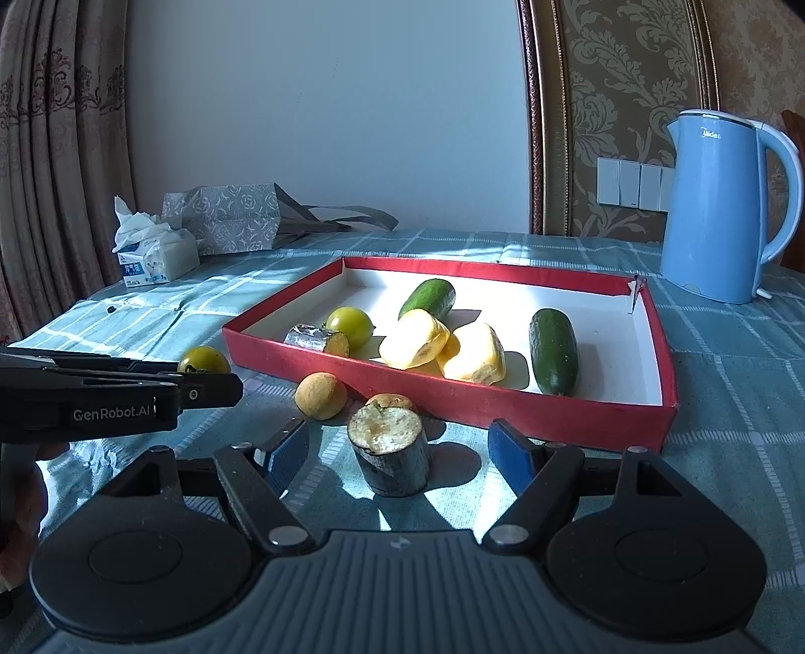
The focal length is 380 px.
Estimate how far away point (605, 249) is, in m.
0.505
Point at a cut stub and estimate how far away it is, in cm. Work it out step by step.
Position in the image: (390, 443)
Edges: (358, 461), (425, 435)
Span in pixels = sqrt((425 - 358)^2 + (461 - 435)^2) = 72 px
Real span: about 3.2 cm
Distance from the camera = focal length * real span / span in pixels = 380 * 3.2 / 72 = 16.9 cm
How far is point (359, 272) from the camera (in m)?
0.412
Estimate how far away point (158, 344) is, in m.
0.334
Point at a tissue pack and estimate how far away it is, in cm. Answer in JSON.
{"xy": [157, 259], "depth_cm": 51.4}
